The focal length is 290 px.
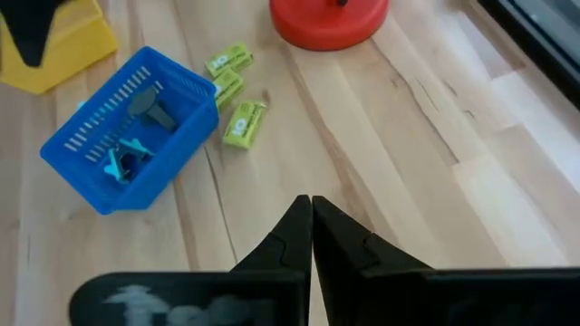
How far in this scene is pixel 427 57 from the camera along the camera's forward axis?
0.328 m

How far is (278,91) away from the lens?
0.338 m

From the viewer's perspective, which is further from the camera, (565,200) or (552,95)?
(552,95)

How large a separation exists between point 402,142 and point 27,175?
42.6 centimetres

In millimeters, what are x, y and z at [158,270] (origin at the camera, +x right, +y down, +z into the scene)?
(-126, 103, 282)

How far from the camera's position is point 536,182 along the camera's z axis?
0.266m

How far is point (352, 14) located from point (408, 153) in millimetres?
170

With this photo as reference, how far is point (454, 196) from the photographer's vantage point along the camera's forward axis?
27.2 cm

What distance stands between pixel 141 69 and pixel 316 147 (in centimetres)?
20.8

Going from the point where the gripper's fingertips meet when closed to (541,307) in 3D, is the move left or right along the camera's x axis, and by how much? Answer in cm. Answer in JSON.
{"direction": "right", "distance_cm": 2.1}

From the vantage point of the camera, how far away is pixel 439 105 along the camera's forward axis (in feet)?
1.002

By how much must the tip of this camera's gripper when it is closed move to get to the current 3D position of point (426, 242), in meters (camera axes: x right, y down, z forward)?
(0.112, 0.052, 0.153)

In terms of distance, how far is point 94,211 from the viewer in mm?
314

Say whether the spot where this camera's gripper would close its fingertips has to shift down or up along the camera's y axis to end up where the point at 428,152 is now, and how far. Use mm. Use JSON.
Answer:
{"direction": "up", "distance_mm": 29}

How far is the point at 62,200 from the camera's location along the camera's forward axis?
32.5 centimetres

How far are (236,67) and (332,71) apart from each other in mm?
112

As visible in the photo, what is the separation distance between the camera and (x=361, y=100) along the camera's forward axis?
0.320m

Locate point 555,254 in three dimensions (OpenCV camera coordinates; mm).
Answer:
(224, 77, 246)

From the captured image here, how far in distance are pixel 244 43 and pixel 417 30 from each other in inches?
8.23

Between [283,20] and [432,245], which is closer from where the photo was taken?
[432,245]

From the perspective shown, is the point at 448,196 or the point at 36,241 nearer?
the point at 448,196

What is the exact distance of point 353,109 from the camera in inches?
12.49

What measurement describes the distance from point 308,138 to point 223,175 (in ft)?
0.319

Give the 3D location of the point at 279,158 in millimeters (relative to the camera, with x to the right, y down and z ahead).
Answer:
(-10, -5, 308)

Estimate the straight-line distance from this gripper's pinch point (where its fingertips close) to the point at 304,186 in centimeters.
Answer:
18.5
